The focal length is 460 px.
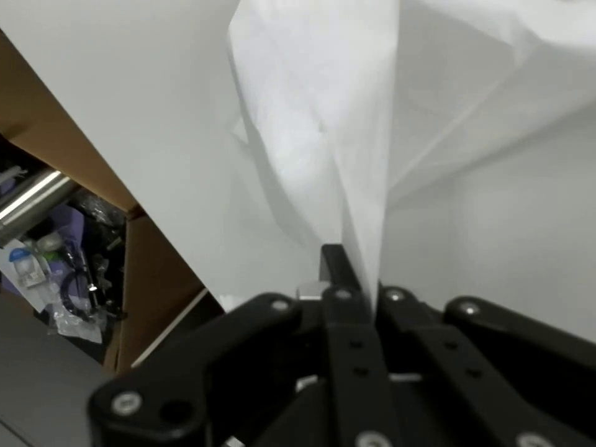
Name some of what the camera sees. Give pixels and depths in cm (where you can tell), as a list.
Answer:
- held tissue [321, 112]
- open cardboard box [160, 280]: 99.5 cm

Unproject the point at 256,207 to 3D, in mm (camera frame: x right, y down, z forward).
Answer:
(-32, -12, 345)

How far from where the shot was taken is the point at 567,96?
20.6 centimetres

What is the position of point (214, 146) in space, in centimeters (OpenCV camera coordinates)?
(-6.2, -5.7, 33.5)

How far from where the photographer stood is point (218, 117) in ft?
1.051

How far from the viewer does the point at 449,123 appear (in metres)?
0.244

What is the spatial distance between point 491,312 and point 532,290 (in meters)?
0.186

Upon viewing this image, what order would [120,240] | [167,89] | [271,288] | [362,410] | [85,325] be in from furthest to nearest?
1. [85,325]
2. [120,240]
3. [271,288]
4. [167,89]
5. [362,410]

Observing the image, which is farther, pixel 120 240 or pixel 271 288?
pixel 120 240

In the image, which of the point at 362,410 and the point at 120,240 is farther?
the point at 120,240

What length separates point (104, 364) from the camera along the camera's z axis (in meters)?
1.112

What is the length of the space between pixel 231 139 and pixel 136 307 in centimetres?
76.5

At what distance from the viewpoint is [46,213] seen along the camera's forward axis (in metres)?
0.904

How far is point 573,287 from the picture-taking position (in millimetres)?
274

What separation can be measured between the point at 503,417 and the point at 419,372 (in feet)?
0.083

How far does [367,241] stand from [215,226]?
24.3 centimetres

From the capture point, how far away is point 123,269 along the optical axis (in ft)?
3.169

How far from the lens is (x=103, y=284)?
0.970 m
